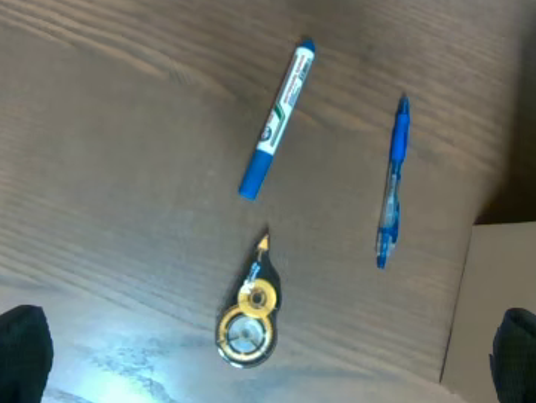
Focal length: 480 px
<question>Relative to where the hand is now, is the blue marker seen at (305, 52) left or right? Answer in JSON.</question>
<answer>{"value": "right"}</answer>
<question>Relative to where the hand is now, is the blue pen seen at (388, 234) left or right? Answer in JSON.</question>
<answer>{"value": "right"}</answer>
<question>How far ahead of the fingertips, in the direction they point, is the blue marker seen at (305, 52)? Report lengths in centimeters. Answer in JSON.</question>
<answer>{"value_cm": 32.6}</answer>
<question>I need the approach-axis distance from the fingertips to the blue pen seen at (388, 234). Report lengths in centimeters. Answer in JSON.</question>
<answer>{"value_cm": 25.7}</answer>
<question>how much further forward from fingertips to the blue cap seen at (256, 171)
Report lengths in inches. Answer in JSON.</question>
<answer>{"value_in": 10.6}</answer>
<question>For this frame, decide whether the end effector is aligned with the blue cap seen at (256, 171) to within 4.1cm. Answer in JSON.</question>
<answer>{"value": false}</answer>
